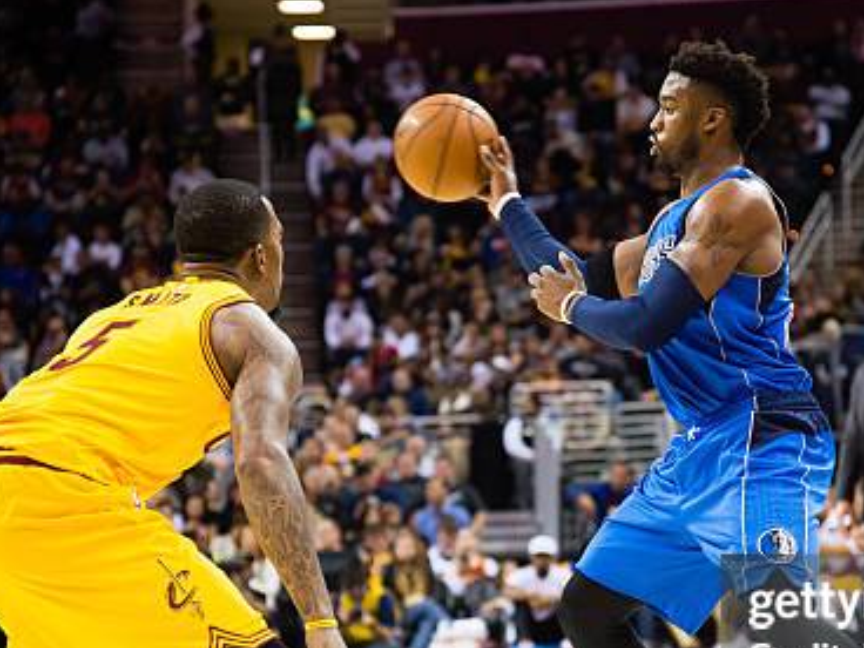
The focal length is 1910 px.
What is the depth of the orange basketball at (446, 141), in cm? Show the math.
Edge pixels: (446, 93), (446, 203)
Physical size ≈ 29.3 cm
Size in the image = 203 - 93 = 110 px
Depth = focal length * physical size / size in the image = 1910 * 29.3 / 110 = 508.8 cm
